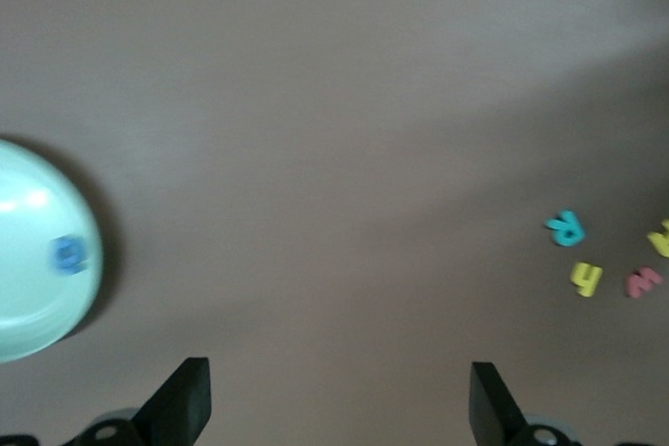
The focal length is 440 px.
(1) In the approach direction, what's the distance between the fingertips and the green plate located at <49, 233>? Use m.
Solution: 0.230
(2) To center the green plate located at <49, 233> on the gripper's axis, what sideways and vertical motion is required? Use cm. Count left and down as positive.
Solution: 27.5, -2.7
